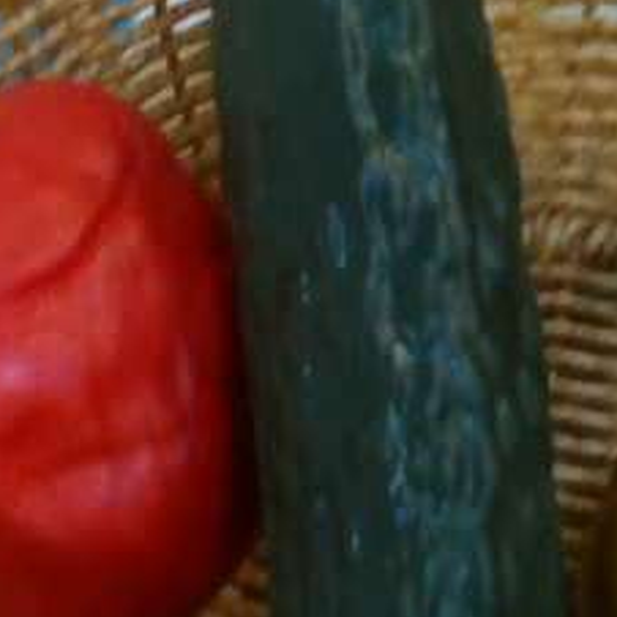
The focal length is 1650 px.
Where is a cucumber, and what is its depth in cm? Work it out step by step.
Location: (369, 170)
Opposite edges: (264, 504), (550, 478)
Size in pixels = √((550 − 264)² + (504 − 478)²) = 287 px
Physical size ≈ 2.6 cm
Distance = focal length × physical size ÷ size in pixels = 1650 × 2.6 ÷ 287 = 14.9 cm
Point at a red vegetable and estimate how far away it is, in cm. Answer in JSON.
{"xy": [1, 375], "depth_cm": 20.0}
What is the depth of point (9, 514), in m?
0.202
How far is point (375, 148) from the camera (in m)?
0.149
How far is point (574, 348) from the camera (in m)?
0.259
